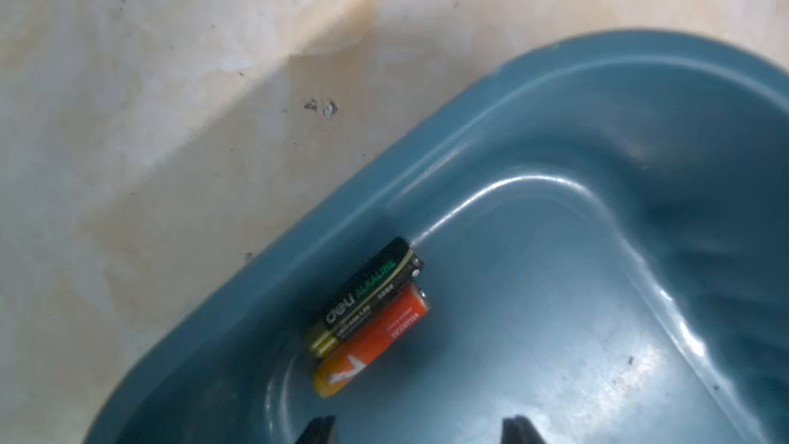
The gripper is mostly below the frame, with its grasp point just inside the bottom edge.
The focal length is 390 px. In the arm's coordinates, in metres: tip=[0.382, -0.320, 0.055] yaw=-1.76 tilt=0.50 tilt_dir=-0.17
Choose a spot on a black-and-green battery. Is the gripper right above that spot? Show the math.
Black-and-green battery: at (364, 298)
Spot straight below the gripper: (431, 382)
Error right in the picture: about -0.021 m
Error up in the picture: about 0.028 m
Picture right, in the arm's axes = (cos(yaw), sin(yaw)) = (cos(-1.76), sin(-1.76)) = (-0.188, -0.982)
Picture up, in the arm's axes = (-sin(yaw), cos(yaw)) = (0.982, -0.188)
Move = error right * picture right + error up * picture up = -0.021 * (-0.188, -0.982) + 0.028 * (0.982, -0.188) = (0.031, 0.015) m
Target = tip + move = (0.382, -0.320) + (0.031, 0.015) = (0.413, -0.305) m
Length of the move = sqrt(0.031^2 + 0.015^2) = 0.034 m
Lined up (within 0.02 m)? 0.034 >= 0.02, so no
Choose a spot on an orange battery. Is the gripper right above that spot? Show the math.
Orange battery: at (371, 342)
Spot straight below the gripper: (431, 382)
Error right in the picture: about -0.018 m
Error up in the picture: about 0.015 m
Picture right, in the arm's axes = (cos(yaw), sin(yaw)) = (cos(-1.76), sin(-1.76)) = (-0.188, -0.982)
Picture up, in the arm's axes = (-sin(yaw), cos(yaw)) = (0.982, -0.188)
Move = error right * picture right + error up * picture up = -0.018 * (-0.188, -0.982) + 0.015 * (0.982, -0.188) = (0.018, 0.015) m
Target = tip + move = (0.382, -0.320) + (0.018, 0.015) = (0.400, -0.305) m
Length of the move = sqrt(0.018^2 + 0.015^2) = 0.023 m
Lined up (within 0.02 m)? 0.023 >= 0.02, so no
